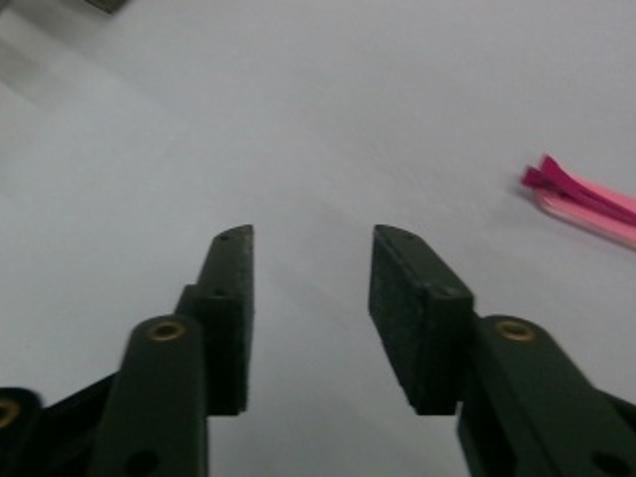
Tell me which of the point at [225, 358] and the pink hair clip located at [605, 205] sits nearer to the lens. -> The point at [225, 358].
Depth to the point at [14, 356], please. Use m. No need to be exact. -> Roughly 0.14 m.
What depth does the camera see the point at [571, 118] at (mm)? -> Roughly 172 mm.
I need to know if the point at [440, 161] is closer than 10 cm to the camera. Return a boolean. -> False
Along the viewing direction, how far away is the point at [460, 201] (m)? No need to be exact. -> Roughly 0.16 m.
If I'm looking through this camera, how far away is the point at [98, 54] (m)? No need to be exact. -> Roughly 0.18 m.
